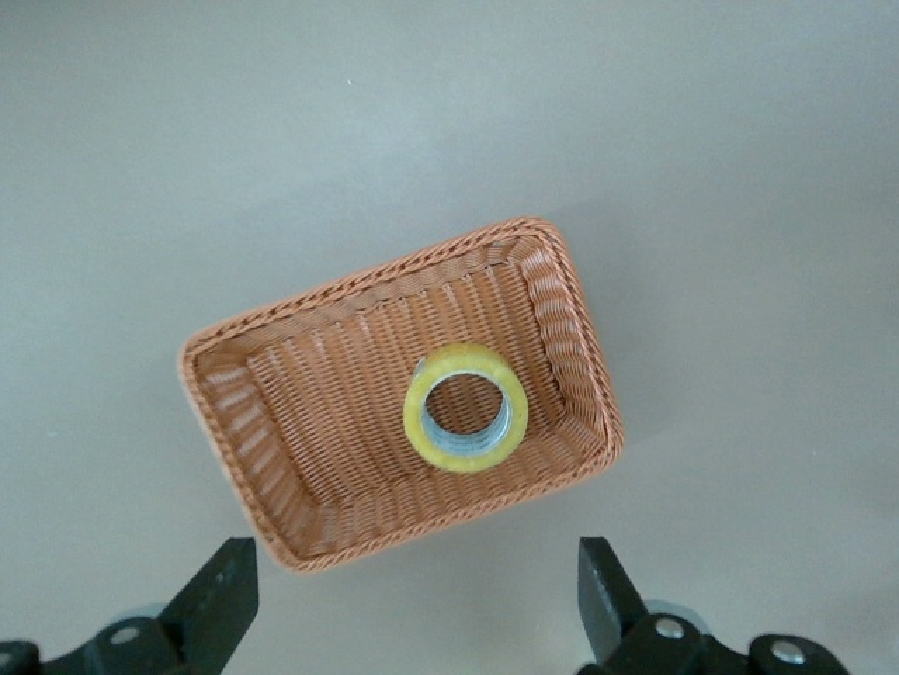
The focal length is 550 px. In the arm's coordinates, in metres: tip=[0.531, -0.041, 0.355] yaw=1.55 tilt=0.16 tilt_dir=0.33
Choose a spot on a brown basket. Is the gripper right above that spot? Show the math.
Brown basket: at (298, 383)
Where the gripper would land: (422, 322)
Gap right in the picture ≈ -0.119 m
Gap up in the picture ≈ -0.055 m
Picture right, in the arm's axes = (cos(yaw), sin(yaw)) = (cos(1.55), sin(1.55)) = (0.021, 1.000)
Picture up, in the arm's axes = (-sin(yaw), cos(yaw)) = (-1.000, 0.021)
Move = gap right * picture right + gap up * picture up = -0.119 * (0.021, 1.000) + (-0.055) * (-1.000, 0.021) = (0.053, -0.120) m
New position = tip + move = (0.531, -0.041) + (0.053, -0.120) = (0.584, -0.161) m
Distance to move = sqrt(0.053^2 + (-0.120)^2) = 0.131 m
Lined up (within 0.02 m)? 0.131 >= 0.02, so no
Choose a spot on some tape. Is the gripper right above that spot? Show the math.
Tape: at (464, 453)
Where the gripper would land: (422, 322)
Gap right in the picture ≈ 0.034 m
Gap up in the picture ≈ -0.107 m
Picture right, in the arm's axes = (cos(yaw), sin(yaw)) = (cos(1.55), sin(1.55)) = (0.021, 1.000)
Picture up, in the arm's axes = (-sin(yaw), cos(yaw)) = (-1.000, 0.021)
Move = gap right * picture right + gap up * picture up = 0.034 * (0.021, 1.000) + (-0.107) * (-1.000, 0.021) = (0.108, 0.032) m
New position = tip + move = (0.531, -0.041) + (0.108, 0.032) = (0.639, -0.009) m
Distance to move = sqrt(0.108^2 + 0.032^2) = 0.113 m
Lined up (within 0.02 m)? 0.113 >= 0.02, so no
